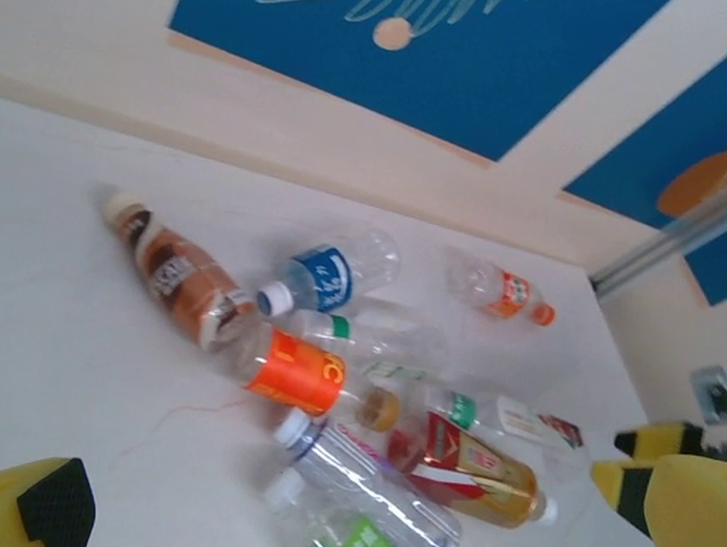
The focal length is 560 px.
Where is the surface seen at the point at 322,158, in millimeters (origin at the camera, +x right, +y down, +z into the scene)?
(-49, -135, 661)

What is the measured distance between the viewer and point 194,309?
45.1cm

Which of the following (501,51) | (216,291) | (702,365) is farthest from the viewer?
(702,365)

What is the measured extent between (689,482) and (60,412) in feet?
1.38

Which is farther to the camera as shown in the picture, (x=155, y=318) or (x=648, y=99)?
(x=648, y=99)

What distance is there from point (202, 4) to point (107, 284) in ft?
0.84

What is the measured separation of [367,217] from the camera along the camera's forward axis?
2.346 feet

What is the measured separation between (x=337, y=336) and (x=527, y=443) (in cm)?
22.6

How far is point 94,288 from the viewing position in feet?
1.52

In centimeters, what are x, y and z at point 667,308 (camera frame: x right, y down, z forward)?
(49.6, 5.7, 91.1)

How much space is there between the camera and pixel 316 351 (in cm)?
48.1

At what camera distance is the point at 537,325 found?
0.80 m

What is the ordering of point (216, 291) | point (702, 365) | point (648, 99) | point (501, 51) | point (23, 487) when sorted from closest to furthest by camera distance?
point (23, 487)
point (216, 291)
point (501, 51)
point (648, 99)
point (702, 365)

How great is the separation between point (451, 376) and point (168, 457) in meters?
0.33

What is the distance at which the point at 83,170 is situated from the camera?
0.52m

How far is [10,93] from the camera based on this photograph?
519mm

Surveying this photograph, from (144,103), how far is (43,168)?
0.12 m

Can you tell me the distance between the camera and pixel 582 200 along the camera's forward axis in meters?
0.81

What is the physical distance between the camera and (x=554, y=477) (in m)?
0.65

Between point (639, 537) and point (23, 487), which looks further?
point (639, 537)

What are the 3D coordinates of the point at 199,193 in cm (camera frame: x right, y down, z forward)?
(-17.1, -8.4, 58.3)

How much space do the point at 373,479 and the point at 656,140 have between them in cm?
56.8

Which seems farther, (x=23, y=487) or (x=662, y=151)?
(x=662, y=151)
